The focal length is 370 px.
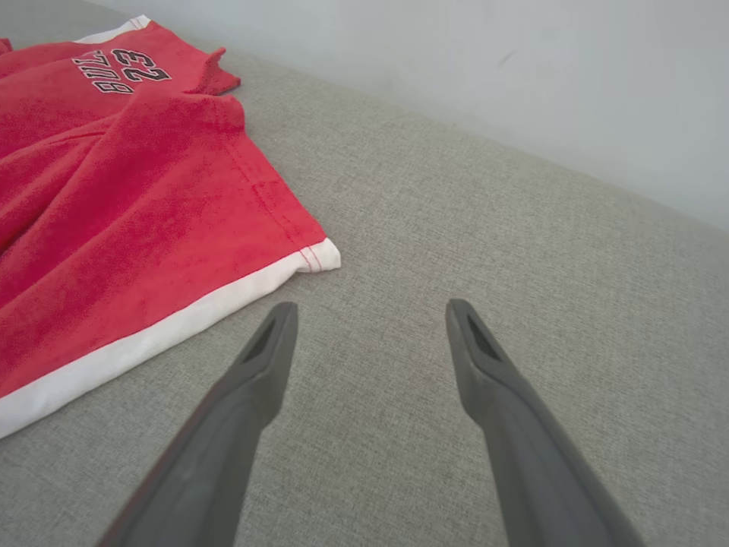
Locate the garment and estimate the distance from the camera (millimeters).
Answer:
(50,228), 189 millimeters

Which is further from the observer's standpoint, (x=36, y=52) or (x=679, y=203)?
(x=679, y=203)

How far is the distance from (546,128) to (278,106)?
287 millimetres

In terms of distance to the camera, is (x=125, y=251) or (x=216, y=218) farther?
(x=216, y=218)

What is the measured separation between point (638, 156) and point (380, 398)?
1.294 feet

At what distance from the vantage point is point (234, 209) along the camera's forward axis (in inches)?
8.70

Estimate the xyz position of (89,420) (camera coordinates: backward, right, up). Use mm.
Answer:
(-160, -120, -64)

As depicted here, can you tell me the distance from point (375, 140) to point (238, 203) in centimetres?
11.3

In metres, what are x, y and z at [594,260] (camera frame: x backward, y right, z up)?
(-0.225, 0.144, 0.009)

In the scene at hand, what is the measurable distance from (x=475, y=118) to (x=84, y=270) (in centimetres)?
40.4

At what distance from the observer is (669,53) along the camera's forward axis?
311 mm

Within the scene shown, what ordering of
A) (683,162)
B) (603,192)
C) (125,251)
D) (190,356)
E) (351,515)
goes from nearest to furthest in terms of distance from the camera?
(351,515) < (190,356) < (125,251) < (603,192) < (683,162)

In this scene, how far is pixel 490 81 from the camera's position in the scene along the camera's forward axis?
399mm

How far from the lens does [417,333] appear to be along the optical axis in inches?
7.38

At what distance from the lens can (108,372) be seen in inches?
6.61

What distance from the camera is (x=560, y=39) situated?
0.345 meters

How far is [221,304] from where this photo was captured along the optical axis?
186mm

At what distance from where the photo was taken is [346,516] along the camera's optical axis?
0.143 m
